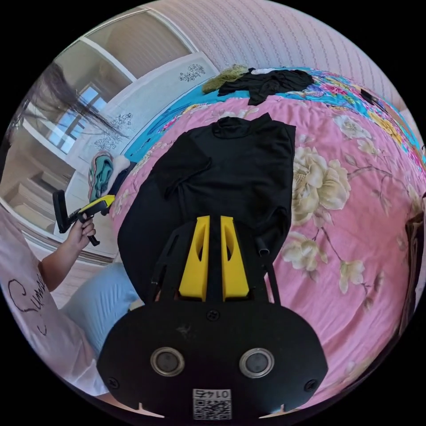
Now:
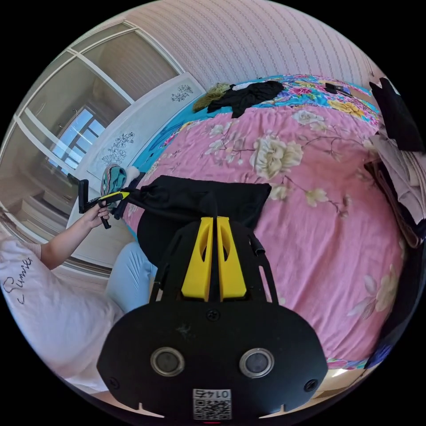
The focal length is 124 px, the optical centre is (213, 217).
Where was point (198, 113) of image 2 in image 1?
[207, 95]
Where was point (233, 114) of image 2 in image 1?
[250, 100]
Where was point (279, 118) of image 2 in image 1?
[315, 117]
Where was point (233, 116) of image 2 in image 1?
[250, 103]
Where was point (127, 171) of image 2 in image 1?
[113, 163]
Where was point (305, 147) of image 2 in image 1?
[352, 177]
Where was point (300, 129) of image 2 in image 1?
[345, 144]
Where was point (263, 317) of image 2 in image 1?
on the gripper
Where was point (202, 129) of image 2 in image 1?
[207, 114]
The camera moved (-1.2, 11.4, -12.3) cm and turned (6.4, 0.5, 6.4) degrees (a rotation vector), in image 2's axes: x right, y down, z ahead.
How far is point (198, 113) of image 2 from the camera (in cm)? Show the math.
Same point in image 1: (207, 95)
Lens distortion: too large to triangulate
Depth by eye ≈ 89.6 cm
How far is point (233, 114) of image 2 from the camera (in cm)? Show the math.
Same point in image 1: (250, 100)
Lens distortion: too large to triangulate
Depth by eye ≈ 53.7 cm
